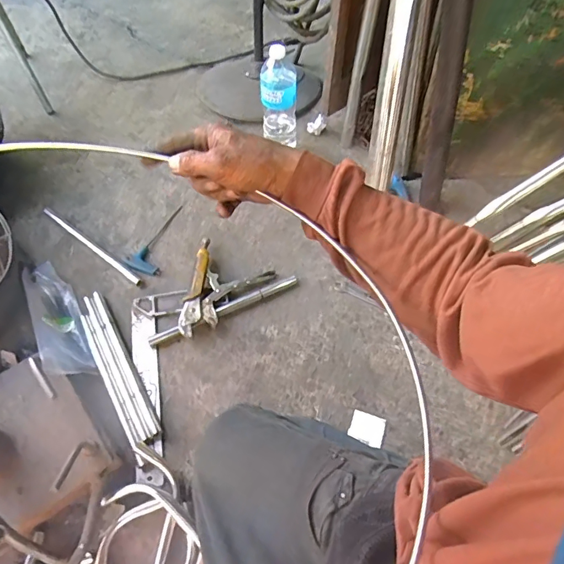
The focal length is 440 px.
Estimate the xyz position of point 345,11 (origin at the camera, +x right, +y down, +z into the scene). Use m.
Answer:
(0.126, -0.538, 0.874)

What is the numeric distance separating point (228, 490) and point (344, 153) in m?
0.831

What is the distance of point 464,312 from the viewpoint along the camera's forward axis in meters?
0.372

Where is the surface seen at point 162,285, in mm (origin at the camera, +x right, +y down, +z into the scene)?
(-243, 7, 894)

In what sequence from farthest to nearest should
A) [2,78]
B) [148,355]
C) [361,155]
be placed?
1. [2,78]
2. [361,155]
3. [148,355]

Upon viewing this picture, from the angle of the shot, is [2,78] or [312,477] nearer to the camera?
[312,477]

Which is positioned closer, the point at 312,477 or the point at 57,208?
the point at 312,477

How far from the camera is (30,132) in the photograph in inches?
44.78

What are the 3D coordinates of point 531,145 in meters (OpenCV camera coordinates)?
(0.587, -0.320, 1.033)

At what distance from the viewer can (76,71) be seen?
49.30 inches

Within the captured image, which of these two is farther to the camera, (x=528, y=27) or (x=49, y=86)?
(x=49, y=86)

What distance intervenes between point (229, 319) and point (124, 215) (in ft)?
1.203

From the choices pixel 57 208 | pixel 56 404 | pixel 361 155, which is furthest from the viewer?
pixel 361 155

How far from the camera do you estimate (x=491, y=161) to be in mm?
1055

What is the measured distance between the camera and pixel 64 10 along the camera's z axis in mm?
1453

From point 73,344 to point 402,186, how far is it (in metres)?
0.770

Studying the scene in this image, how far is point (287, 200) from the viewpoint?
1.388 ft

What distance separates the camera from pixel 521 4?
813 mm

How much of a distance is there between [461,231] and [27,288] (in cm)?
79.0

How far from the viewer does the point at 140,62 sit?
1.280 m

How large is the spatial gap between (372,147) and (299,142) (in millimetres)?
319

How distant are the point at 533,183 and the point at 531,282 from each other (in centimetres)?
47.9

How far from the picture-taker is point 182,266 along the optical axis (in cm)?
92.5
